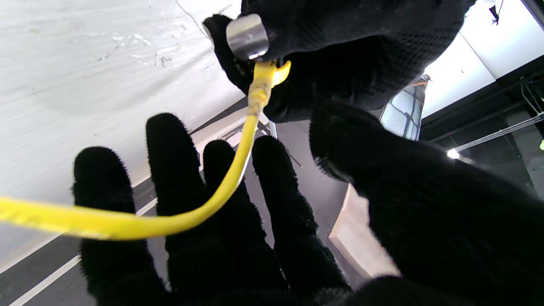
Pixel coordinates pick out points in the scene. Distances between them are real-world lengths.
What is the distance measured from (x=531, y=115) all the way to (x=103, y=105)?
4.91m

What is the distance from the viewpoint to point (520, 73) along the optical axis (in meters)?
3.20

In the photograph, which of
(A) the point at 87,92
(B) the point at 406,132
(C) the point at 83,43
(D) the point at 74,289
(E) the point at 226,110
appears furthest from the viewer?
(B) the point at 406,132

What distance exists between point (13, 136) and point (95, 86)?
0.233 feet

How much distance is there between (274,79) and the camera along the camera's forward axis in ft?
0.36

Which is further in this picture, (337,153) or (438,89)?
(438,89)

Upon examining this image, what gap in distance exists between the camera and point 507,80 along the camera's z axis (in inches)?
130.94

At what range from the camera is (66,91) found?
185 mm

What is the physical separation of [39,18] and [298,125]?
94.2 centimetres

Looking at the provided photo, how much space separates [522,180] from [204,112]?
4.20 meters

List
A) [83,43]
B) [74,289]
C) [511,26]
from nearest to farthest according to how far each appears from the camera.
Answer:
[83,43] < [74,289] < [511,26]

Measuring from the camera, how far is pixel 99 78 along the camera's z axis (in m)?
0.20

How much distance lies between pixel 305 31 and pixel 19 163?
0.28m

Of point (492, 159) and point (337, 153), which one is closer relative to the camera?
point (337, 153)

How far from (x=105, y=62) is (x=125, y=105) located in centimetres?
8.6

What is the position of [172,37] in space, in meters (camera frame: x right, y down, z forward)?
(-0.098, -0.119, 0.235)

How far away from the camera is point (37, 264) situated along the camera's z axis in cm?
38.7

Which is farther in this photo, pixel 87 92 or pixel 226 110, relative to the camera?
pixel 226 110

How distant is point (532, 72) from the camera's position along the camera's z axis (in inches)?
122.09

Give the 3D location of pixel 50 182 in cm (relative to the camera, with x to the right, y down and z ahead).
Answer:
(-26.5, 3.5, 27.8)

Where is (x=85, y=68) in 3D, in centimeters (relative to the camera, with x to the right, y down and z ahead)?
(-14.5, -6.8, 18.1)

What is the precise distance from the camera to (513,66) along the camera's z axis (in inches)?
125.07

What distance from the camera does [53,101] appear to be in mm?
183
